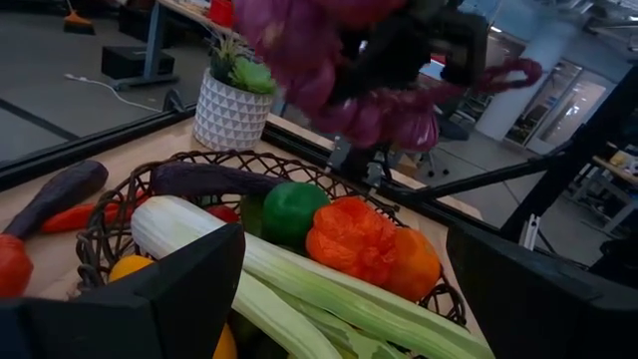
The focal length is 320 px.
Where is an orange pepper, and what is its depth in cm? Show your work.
Location: (349, 239)
Endpoints: (313, 221), (394, 252)
Size in the image = √((394 - 313)² + (252 - 221)²) = 87 px
Actual size ≈ 7.2 cm
Depth = focal length · actual size / size in the image = 320 · 7.2 / 87 = 26.5 cm
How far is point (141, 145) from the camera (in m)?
0.526
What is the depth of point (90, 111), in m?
2.136
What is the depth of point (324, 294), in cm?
21.1
